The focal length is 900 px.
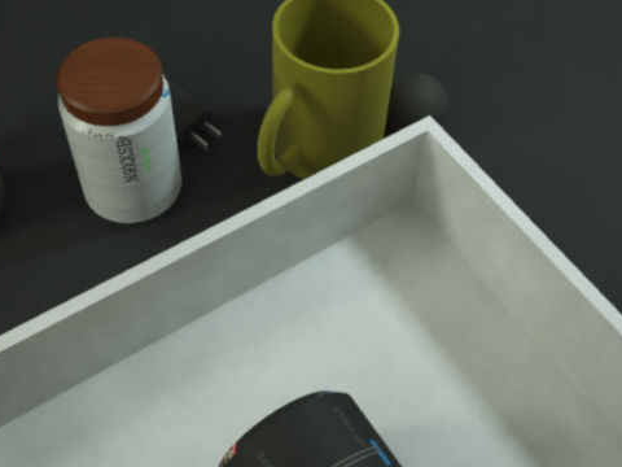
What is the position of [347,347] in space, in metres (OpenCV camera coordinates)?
(0.022, 0.066, 0.529)

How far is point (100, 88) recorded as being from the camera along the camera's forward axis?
1.614ft

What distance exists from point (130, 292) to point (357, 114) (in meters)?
0.18

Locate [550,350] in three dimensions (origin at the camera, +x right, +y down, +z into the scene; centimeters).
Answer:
(13.8, 6.8, 52.6)

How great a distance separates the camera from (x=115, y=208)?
55.5 centimetres

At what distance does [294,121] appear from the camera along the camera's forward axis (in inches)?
21.92

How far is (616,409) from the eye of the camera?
495 mm

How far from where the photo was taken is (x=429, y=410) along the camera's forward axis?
50.9 centimetres

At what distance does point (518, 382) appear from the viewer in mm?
520

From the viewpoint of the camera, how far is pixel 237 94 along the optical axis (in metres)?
0.64

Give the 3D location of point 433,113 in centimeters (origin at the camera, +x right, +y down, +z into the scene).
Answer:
(8.1, -7.9, 59.3)

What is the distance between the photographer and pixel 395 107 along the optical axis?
596mm

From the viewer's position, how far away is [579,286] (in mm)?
473
